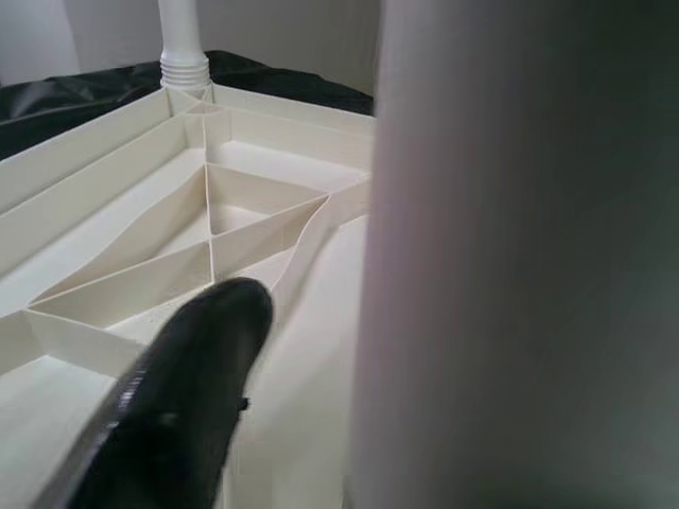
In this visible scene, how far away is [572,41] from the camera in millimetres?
58

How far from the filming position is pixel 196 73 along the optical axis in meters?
0.425

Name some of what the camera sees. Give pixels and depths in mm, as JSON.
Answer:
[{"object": "leg", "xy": [509, 256], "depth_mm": 51}]

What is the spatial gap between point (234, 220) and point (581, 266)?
0.296 metres

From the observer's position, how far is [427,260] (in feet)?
0.212

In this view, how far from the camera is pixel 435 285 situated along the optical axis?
0.064 meters

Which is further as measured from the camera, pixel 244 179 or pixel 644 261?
pixel 244 179

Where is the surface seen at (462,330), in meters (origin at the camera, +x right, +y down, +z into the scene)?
(0.018, 0.012, 0.061)

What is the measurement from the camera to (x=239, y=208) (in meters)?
0.335

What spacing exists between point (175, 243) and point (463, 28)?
0.263 m

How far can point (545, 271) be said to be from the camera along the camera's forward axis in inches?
1.95

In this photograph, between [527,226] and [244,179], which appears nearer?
[527,226]

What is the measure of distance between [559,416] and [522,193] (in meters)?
0.031

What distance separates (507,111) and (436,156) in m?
0.016

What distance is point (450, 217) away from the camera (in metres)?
0.059

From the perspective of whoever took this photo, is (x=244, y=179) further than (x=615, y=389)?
Yes

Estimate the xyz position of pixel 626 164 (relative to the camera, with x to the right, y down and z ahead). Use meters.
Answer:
(0.030, -0.009, 0.044)

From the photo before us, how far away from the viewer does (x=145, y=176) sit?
0.387 meters
